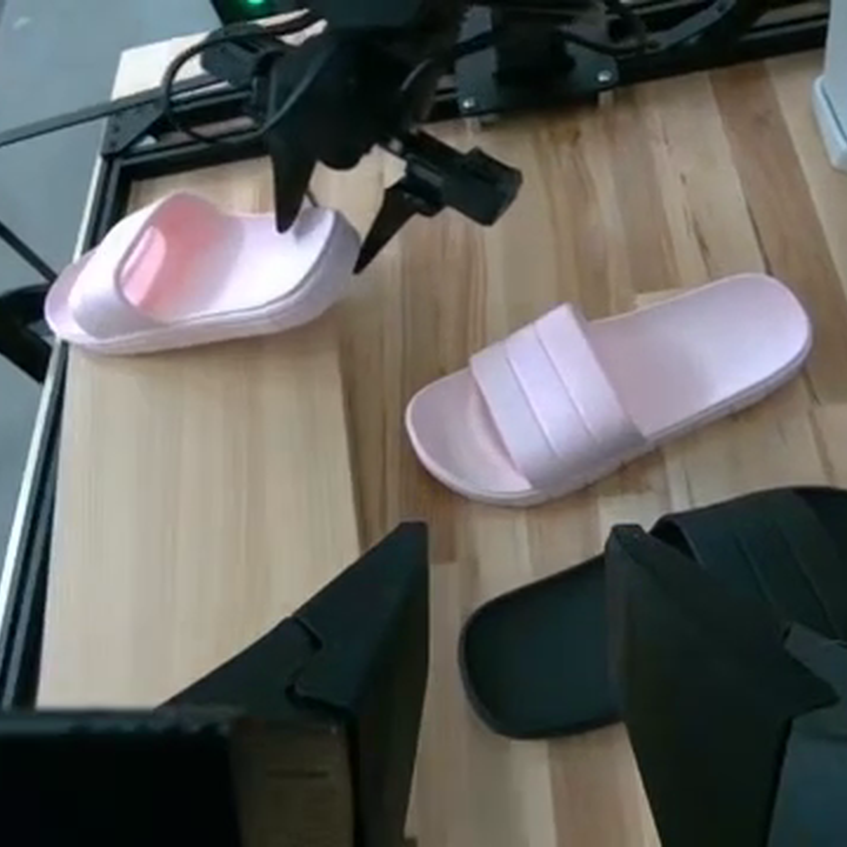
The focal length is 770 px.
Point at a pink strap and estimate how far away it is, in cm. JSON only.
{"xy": [565, 431], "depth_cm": 43.6}
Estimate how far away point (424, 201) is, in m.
0.457
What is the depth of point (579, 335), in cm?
44.4
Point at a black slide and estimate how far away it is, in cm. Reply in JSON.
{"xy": [822, 551], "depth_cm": 37.5}
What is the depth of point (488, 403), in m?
0.458
